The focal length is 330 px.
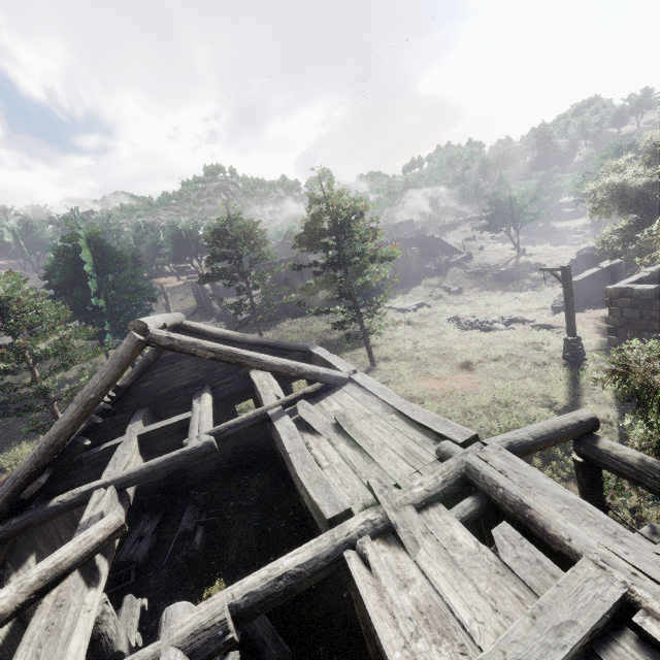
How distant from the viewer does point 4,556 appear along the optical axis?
701cm

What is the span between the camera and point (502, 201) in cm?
4469

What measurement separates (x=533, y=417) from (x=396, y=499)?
10.5 metres

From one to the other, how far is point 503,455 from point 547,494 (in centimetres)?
81

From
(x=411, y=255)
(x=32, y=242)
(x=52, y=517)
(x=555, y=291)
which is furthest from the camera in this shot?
(x=32, y=242)

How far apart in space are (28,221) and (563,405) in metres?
94.3

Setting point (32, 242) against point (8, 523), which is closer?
point (8, 523)

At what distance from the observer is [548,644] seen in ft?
9.37

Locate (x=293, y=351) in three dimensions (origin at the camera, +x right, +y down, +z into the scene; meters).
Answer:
(-1.49, 0.86, 13.40)

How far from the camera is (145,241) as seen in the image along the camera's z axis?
235ft

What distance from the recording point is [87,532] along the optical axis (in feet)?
17.8

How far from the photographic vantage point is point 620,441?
10.9m

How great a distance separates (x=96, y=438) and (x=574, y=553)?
521 inches

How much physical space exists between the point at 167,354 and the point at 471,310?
24.1 metres

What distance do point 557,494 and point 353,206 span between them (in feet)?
51.8

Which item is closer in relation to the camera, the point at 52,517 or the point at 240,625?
the point at 240,625

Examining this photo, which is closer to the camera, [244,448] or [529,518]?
[529,518]

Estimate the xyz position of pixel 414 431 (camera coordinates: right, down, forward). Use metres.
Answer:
(1.61, 1.95, 6.34)

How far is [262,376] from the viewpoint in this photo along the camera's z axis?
1127 centimetres

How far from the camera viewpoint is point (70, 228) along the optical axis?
74.2ft

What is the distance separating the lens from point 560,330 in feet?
66.6

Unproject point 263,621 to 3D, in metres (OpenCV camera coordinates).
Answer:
(-1.51, 6.62, 7.50)

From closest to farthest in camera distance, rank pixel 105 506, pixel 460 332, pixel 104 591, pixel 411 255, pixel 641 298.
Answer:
pixel 105 506, pixel 104 591, pixel 641 298, pixel 460 332, pixel 411 255
